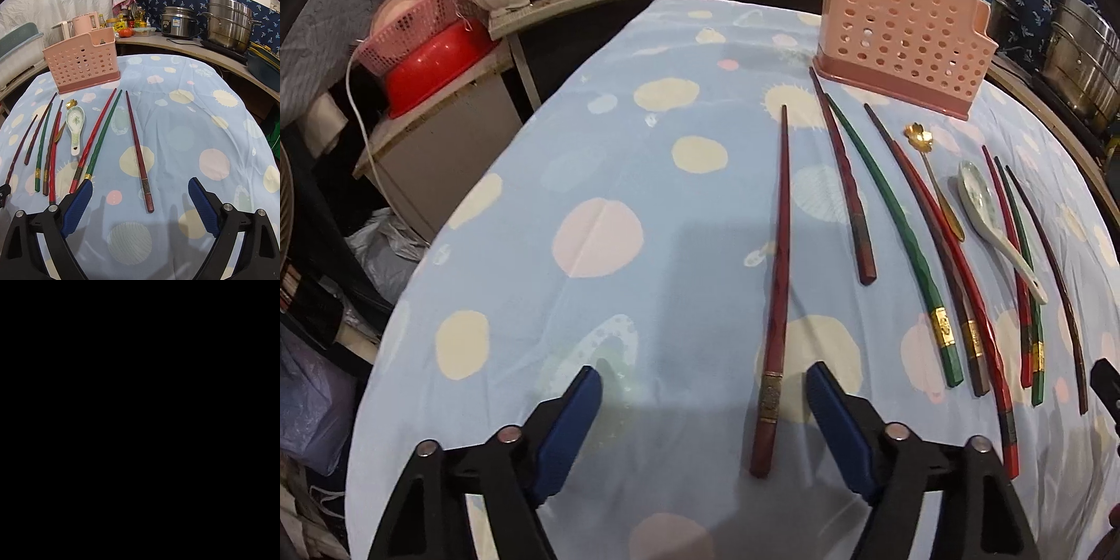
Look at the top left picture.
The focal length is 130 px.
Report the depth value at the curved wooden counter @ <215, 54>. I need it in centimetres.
49.2
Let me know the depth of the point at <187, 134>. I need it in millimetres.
191
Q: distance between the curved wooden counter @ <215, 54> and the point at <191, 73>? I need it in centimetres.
38.5
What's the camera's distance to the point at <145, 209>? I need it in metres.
0.133
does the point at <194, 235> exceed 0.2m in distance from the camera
no
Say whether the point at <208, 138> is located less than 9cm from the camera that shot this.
no
